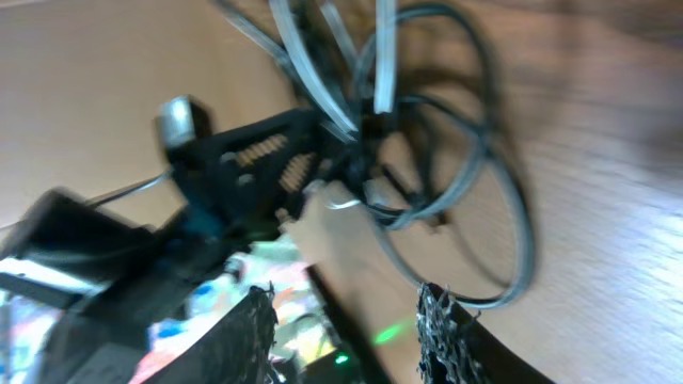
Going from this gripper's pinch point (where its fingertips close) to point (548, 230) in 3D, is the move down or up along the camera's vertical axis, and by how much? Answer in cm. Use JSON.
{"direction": "up", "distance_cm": 2.1}

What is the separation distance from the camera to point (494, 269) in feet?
0.51

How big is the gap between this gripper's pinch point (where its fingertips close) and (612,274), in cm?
8.4

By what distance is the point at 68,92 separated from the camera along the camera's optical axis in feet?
2.26

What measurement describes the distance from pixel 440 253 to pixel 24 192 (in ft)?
2.95

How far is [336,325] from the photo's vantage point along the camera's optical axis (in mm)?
526

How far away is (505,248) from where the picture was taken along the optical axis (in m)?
0.14

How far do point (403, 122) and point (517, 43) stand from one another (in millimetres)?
78

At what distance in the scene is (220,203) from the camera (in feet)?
0.74

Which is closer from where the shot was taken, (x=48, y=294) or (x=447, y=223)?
(x=447, y=223)

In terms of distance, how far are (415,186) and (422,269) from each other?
6.4 centimetres

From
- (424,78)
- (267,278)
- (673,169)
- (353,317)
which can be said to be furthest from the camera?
(267,278)

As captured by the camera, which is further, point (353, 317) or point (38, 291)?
point (353, 317)

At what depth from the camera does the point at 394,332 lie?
0.33m

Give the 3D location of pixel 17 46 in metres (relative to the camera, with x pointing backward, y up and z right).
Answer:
(-0.632, 0.265, -0.590)

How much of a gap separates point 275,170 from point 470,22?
15.1cm

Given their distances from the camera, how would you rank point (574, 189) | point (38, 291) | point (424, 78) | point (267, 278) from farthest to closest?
point (267, 278) → point (38, 291) → point (424, 78) → point (574, 189)

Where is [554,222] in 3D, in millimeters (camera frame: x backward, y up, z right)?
(-116, -11, 73)

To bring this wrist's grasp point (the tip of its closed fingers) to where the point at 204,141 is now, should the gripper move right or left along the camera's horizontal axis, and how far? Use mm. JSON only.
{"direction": "left", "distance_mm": 92}

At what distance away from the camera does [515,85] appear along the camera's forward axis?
11.0cm

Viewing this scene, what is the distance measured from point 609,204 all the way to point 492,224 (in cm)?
5.1

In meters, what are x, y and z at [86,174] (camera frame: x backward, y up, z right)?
(-0.762, 0.036, -0.558)

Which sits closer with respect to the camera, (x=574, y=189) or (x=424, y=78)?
(x=574, y=189)

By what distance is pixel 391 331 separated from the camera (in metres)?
0.34

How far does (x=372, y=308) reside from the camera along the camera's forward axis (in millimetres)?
369

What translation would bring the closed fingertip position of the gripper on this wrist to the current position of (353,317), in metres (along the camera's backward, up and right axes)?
(-0.378, -0.138, 0.021)

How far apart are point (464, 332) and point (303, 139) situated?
0.19 m
